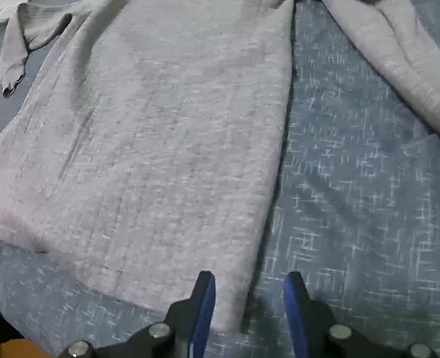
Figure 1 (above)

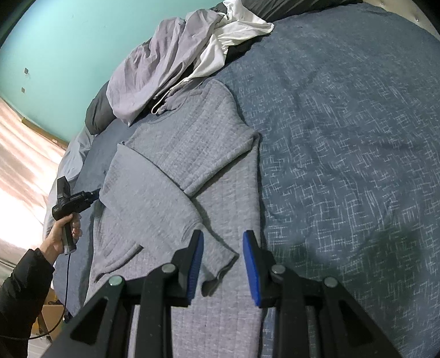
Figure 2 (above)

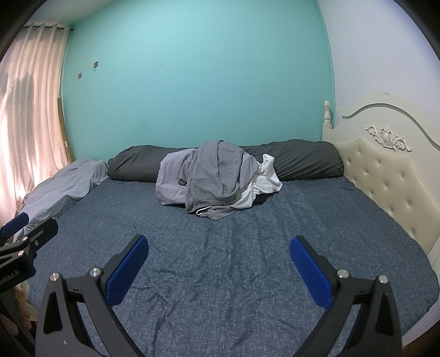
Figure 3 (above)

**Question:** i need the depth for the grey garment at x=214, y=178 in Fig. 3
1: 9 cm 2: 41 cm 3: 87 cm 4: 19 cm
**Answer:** 3

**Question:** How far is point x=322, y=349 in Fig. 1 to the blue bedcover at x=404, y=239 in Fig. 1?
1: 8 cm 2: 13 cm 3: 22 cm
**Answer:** 2

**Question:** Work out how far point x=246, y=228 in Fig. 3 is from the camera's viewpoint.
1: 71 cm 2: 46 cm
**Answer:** 1

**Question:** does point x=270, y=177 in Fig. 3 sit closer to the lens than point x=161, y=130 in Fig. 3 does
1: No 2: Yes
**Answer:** 2

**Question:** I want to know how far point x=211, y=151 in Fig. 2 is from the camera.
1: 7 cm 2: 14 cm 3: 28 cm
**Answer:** 3

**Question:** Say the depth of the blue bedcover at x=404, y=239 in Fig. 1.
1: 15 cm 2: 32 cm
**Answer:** 1

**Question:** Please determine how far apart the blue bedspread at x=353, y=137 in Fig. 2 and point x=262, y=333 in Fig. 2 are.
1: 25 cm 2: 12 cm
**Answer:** 1

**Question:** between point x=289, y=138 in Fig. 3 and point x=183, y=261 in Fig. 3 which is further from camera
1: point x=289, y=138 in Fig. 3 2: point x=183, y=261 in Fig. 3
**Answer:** 1

